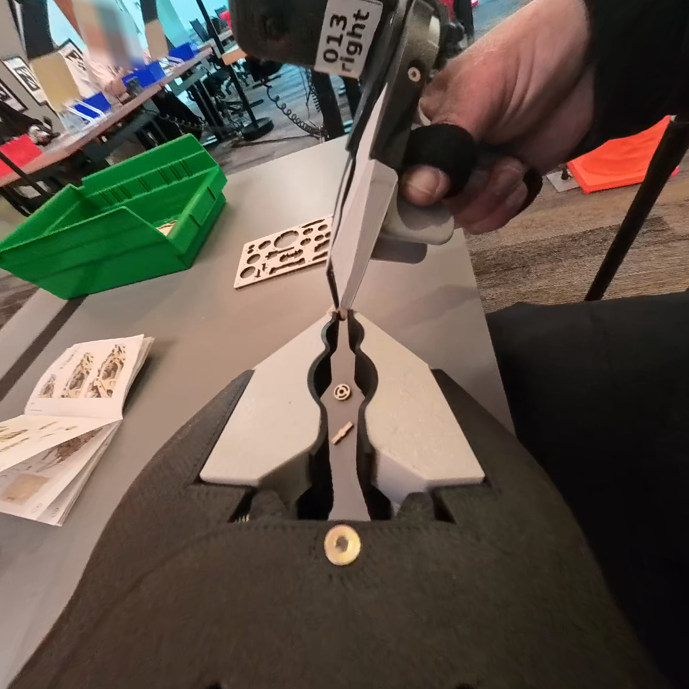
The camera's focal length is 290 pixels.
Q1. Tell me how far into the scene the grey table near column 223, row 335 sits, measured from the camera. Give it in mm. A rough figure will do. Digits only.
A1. 305

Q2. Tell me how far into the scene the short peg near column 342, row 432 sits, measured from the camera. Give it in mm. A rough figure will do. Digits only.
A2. 197

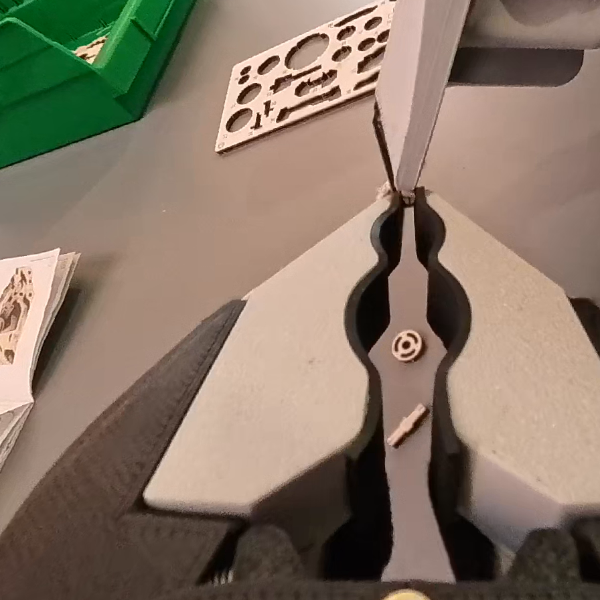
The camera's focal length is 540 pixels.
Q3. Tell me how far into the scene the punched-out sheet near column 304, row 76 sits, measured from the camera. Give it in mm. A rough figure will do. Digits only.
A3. 343

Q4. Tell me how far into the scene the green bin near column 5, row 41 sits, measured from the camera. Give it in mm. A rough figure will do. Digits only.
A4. 386

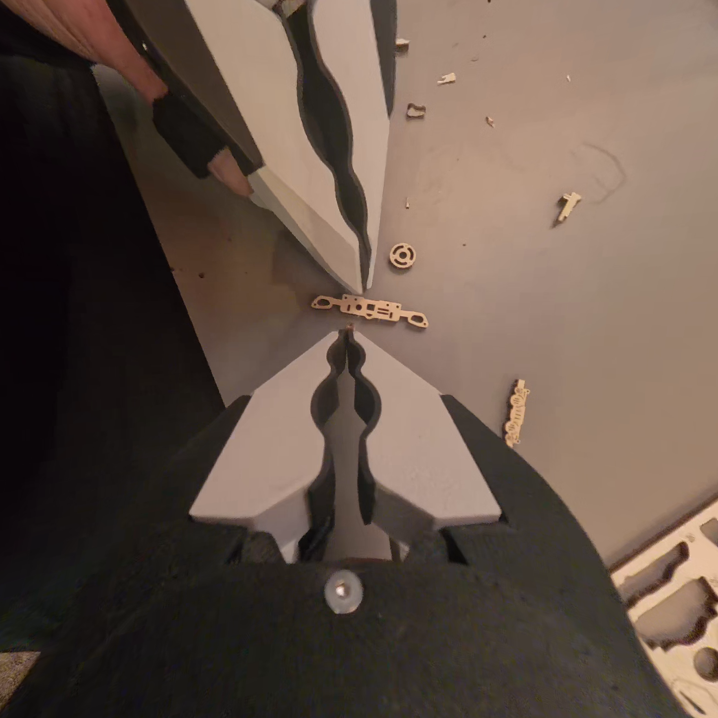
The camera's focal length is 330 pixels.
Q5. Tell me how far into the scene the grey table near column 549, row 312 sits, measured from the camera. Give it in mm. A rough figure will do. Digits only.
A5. 161

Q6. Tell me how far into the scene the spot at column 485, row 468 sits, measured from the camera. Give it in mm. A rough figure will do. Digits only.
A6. 75

